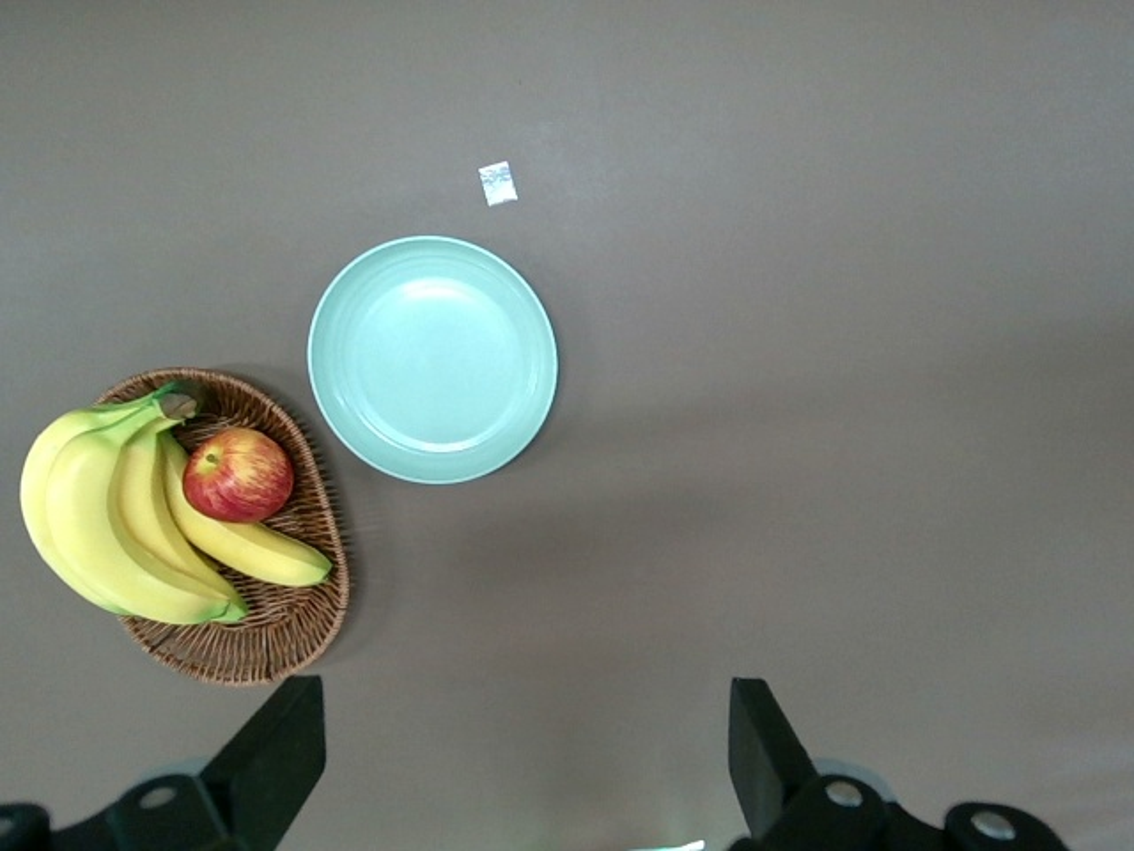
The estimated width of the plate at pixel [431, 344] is 20 cm.
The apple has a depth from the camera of 51 cm.
